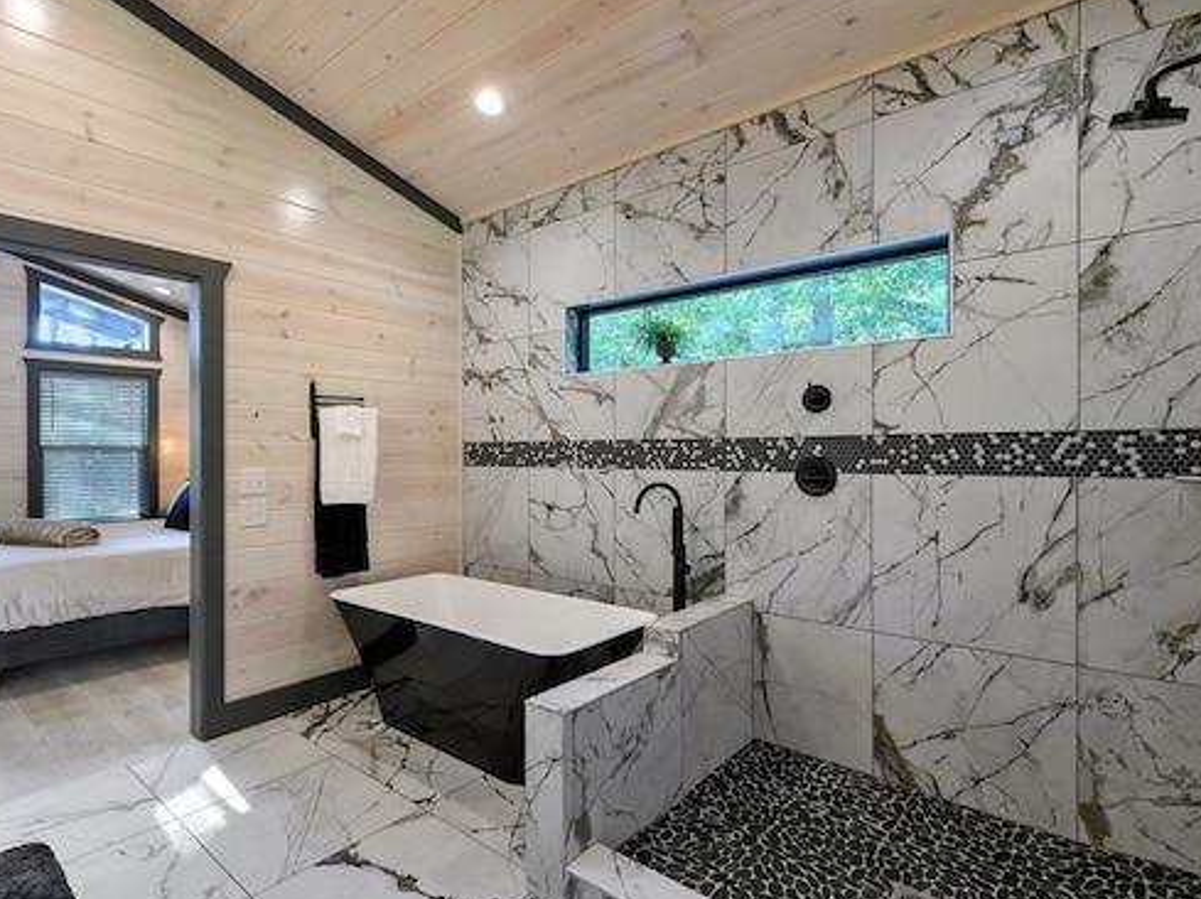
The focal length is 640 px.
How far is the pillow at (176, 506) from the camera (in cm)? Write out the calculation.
Edges: (186, 481), (184, 531)
Real span ≈ 38.4 cm
Span in the image = √((186 − 184)² + (531 − 481)²) = 50 px
Depth = focal length × real span ÷ span in the image = 640 × 38.4 ÷ 50 = 491.5 cm
